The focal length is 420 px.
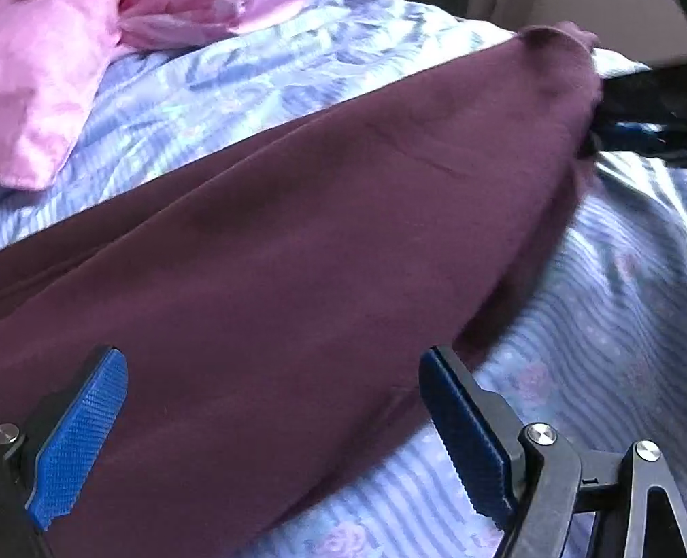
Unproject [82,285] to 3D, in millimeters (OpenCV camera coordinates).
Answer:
(-119, 5, 166)

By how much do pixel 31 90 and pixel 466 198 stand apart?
37.7 centimetres

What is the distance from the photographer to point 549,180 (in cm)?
19.8

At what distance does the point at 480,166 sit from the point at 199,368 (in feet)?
0.52

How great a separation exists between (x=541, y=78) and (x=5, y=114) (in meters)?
0.44

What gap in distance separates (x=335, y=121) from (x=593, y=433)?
19.3 cm

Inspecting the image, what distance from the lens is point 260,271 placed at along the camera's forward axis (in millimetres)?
171

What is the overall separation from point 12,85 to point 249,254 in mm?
329

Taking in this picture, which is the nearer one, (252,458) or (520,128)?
(252,458)

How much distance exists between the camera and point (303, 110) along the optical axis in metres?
0.32

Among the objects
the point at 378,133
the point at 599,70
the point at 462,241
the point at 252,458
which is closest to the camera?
the point at 252,458

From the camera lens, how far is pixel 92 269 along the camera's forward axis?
16.9 centimetres

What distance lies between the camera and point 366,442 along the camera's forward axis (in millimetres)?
148

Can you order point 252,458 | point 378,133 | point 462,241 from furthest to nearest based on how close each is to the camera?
point 378,133 → point 462,241 → point 252,458

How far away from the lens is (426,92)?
0.21 m

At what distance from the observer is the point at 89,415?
3.29 inches

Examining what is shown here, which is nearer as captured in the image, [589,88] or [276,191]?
[276,191]

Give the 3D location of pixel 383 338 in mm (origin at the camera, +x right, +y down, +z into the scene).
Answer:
(15, 23, 159)

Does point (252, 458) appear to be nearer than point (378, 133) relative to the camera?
Yes

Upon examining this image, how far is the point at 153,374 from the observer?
0.15 m

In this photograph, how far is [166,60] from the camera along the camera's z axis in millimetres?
458

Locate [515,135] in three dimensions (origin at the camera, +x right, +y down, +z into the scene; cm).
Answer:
(9.8, -7.5, 20.8)

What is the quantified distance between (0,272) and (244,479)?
176 millimetres
